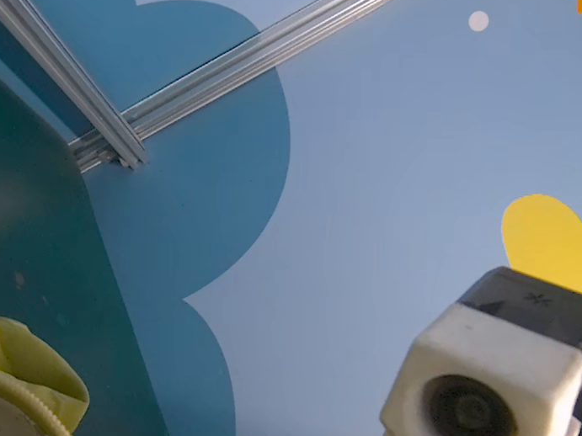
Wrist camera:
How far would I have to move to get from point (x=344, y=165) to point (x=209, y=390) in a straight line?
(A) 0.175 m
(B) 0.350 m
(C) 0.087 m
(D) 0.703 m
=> (B) 0.350 m
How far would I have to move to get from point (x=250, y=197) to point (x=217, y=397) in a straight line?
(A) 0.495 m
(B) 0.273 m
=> (B) 0.273 m
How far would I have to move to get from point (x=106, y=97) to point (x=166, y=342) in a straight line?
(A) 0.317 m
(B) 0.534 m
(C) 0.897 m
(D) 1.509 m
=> (A) 0.317 m
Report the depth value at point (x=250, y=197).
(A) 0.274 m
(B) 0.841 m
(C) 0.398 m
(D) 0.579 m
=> (B) 0.841 m
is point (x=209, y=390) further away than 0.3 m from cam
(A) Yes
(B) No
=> (A) Yes
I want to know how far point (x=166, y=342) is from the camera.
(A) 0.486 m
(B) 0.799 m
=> (B) 0.799 m
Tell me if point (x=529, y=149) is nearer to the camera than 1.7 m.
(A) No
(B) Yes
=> (B) Yes
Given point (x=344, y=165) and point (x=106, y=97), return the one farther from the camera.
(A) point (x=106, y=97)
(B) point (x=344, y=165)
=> (B) point (x=344, y=165)
